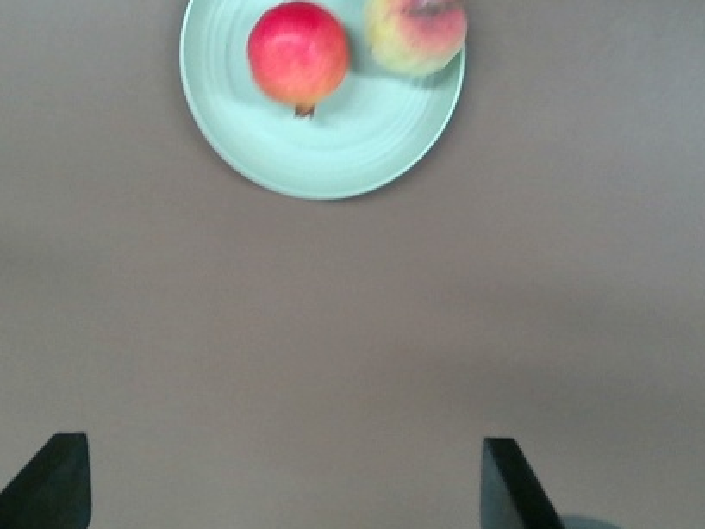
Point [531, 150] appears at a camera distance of 56.3 cm.
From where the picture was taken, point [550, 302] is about 59.6 cm away.
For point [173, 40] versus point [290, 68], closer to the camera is point [290, 68].
